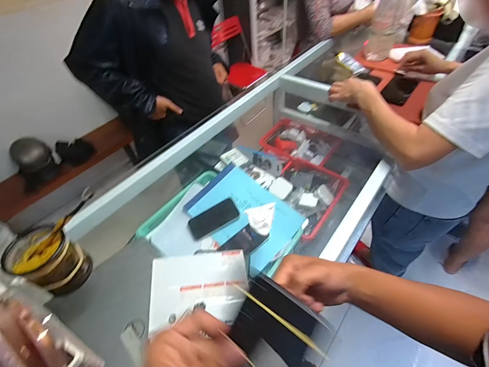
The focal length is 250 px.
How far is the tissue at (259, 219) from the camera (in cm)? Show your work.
Opposite edges: (265, 204), (265, 235)
True size across the line of sight ~ 6.4 cm
Apparent size = 235 - 204 = 31 px
Distance from the camera = focal length * true size / apparent size = 250 * 6.4 / 31 = 51.6 cm
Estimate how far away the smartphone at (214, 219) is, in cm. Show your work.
Opposite edges: (190, 232), (236, 206)
True size across the line of sight ~ 15.6 cm
Apparent size = sqrt((236 - 190)**2 + (232 - 206)**2) = 53 px
Distance from the camera = focal length * true size / apparent size = 250 * 15.6 / 53 = 73.6 cm
